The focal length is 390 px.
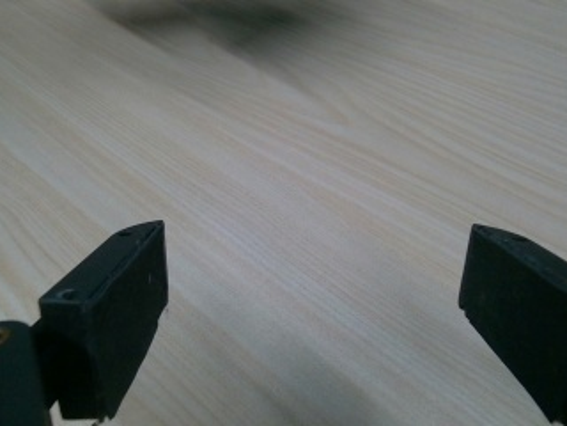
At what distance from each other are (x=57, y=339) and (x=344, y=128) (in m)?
0.184

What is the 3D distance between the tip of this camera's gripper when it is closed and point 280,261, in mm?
55

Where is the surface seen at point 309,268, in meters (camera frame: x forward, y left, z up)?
(0.164, -0.011, -0.024)

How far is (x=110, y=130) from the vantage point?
0.671 ft

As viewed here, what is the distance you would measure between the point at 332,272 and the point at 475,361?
0.206ft

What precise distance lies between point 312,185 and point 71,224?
11.2 centimetres

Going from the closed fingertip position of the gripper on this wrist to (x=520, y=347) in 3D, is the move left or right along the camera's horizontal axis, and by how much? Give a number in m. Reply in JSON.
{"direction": "right", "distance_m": 0.041}

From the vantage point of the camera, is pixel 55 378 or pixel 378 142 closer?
pixel 55 378

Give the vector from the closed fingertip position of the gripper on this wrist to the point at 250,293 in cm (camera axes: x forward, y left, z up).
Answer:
(4.3, 2.0, -2.6)

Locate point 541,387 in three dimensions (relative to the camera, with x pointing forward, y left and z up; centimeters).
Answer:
(7.3, -4.9, -3.3)

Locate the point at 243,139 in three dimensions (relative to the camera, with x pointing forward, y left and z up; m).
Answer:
(0.208, 0.022, 0.040)

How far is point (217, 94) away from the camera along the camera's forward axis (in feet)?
0.748

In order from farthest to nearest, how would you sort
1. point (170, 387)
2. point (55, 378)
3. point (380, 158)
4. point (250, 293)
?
point (380, 158), point (250, 293), point (170, 387), point (55, 378)

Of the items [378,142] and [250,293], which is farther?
[378,142]

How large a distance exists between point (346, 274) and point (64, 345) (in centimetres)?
11.8

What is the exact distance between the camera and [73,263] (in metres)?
0.157

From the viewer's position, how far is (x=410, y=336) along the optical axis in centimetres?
15.0

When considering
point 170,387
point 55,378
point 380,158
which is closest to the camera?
point 55,378

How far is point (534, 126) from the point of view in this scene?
231 mm

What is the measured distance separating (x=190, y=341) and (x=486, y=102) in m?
0.224

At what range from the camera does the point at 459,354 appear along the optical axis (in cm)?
14.7

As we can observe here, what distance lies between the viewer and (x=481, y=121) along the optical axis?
0.231m

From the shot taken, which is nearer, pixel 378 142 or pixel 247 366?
pixel 247 366

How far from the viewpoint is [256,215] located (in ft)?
0.585

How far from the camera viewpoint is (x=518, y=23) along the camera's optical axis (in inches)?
12.11

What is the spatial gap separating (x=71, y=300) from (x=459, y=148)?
20.8cm

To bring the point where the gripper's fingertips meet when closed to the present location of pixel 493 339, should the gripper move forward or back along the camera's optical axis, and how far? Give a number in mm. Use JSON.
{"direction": "back", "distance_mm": 26}
